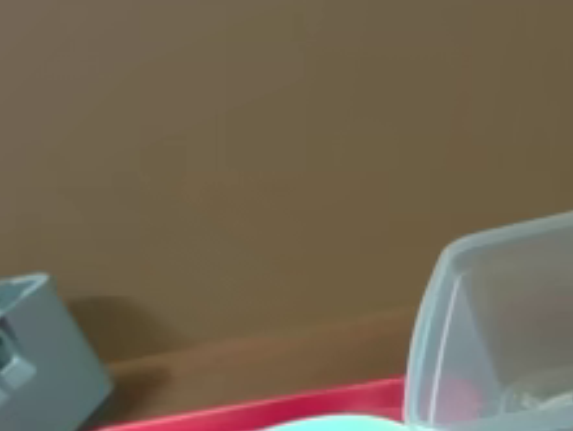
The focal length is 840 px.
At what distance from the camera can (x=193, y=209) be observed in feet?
2.176

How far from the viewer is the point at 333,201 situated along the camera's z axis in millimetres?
627

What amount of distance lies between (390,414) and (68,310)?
0.339m

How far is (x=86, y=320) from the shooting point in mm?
728

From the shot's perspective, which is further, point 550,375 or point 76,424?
point 76,424

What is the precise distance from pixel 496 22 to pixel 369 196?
0.152 m

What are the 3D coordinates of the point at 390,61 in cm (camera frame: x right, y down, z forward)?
(7.2, -10.4, 57.9)

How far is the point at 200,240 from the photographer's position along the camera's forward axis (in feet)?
2.199

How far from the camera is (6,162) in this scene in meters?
0.696

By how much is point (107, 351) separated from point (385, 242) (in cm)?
26.1

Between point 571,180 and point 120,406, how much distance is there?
0.367m

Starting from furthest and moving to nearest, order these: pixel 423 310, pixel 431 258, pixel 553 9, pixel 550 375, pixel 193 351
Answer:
1. pixel 193 351
2. pixel 431 258
3. pixel 553 9
4. pixel 550 375
5. pixel 423 310

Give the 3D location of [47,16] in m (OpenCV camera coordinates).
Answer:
(-0.159, -0.135, 0.644)

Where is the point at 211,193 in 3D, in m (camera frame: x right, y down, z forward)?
(-0.052, -0.015, 0.654)

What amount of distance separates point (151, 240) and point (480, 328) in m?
0.332

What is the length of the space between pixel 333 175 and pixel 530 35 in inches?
6.72

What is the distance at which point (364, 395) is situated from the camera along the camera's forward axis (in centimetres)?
49.9

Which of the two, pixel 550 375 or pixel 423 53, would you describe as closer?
pixel 550 375

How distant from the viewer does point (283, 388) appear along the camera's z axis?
57.6cm

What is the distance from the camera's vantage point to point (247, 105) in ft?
2.040

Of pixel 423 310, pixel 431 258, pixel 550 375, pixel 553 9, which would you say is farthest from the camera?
pixel 431 258

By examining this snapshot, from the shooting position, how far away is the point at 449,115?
579mm

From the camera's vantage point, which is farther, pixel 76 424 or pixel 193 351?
pixel 193 351
